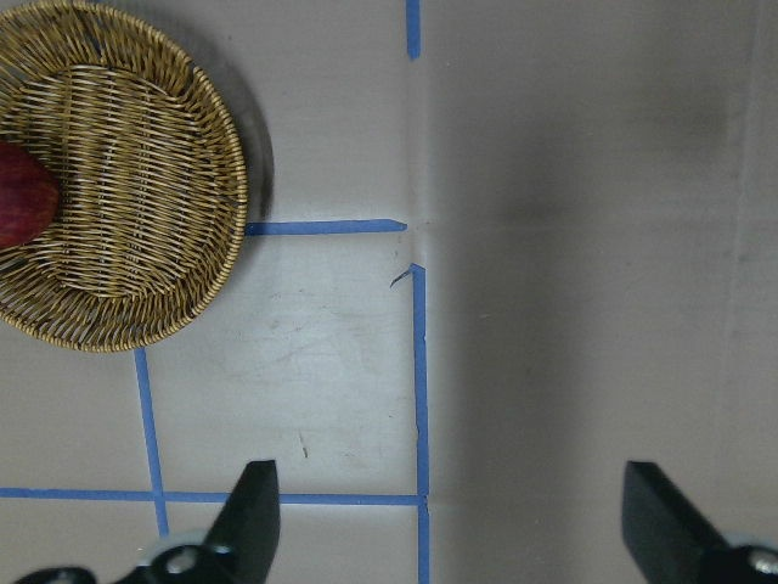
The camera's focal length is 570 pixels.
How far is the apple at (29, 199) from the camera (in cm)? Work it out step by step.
Physical size ≈ 6.2 cm
Endpoints: (29, 153), (29, 240)
Size in the image = 240 − 153 = 87 px
Depth = focal length × physical size ÷ size in the image = 570 × 6.2 ÷ 87 = 40.6 cm
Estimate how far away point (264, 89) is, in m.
0.42
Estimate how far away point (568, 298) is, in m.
0.43
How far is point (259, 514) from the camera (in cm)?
12.1
